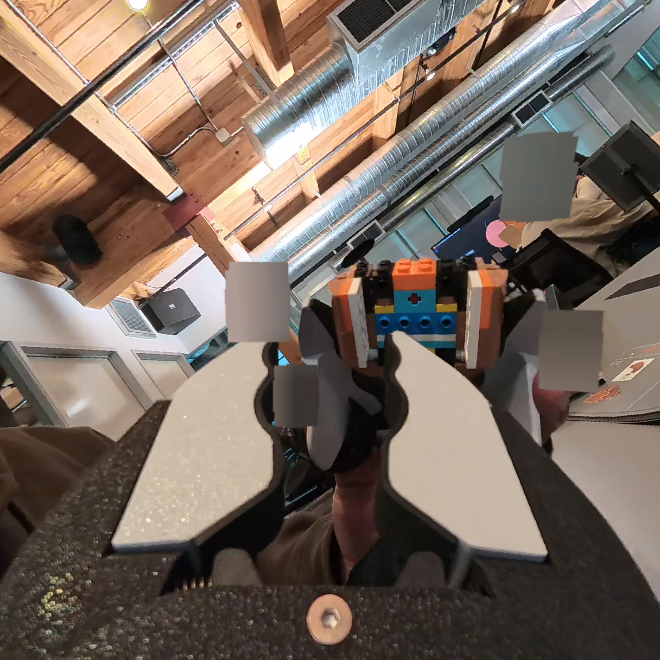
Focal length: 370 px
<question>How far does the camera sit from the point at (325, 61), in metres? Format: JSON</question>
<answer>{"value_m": 2.64}</answer>
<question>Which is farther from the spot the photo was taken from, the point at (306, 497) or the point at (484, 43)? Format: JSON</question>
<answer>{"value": "point at (484, 43)"}</answer>
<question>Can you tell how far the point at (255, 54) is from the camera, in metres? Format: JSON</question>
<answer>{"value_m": 3.06}</answer>
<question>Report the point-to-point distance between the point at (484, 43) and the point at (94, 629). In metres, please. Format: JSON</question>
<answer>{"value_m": 6.26}</answer>
